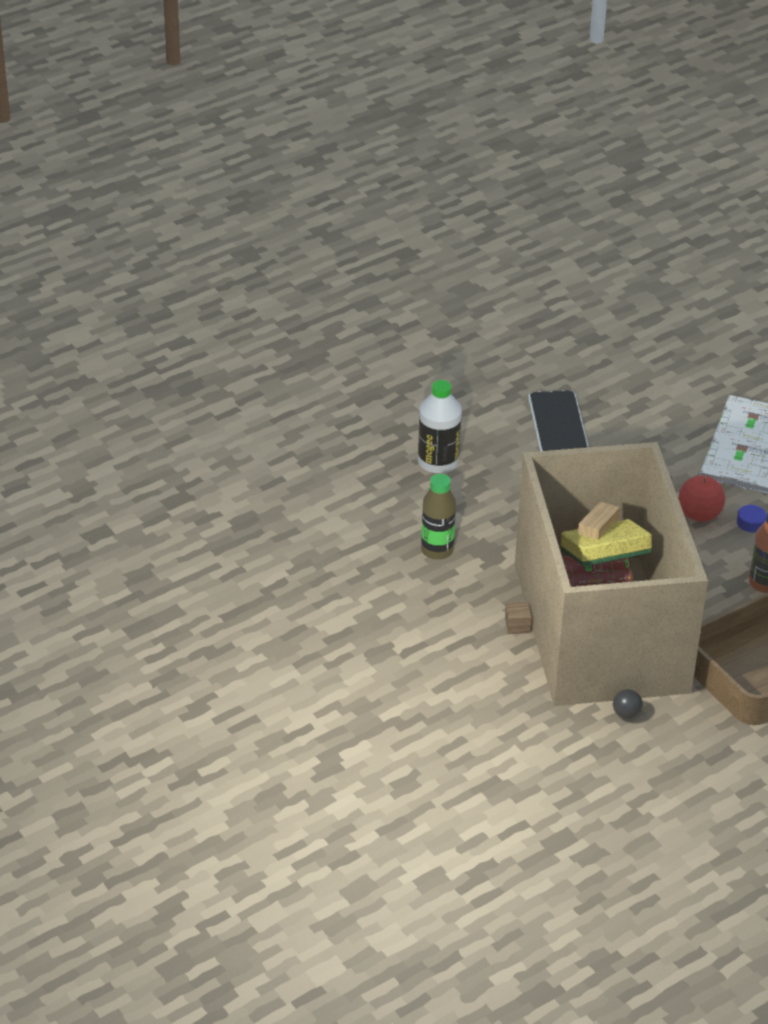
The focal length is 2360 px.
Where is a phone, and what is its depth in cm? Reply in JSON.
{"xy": [557, 420], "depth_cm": 382.6}
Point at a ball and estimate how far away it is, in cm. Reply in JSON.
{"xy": [627, 704], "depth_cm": 330.8}
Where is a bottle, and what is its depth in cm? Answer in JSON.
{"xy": [438, 519], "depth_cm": 352.8}
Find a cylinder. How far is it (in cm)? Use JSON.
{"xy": [751, 518], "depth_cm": 363.5}
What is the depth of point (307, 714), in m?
3.332
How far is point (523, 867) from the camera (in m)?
3.129
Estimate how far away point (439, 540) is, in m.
3.556
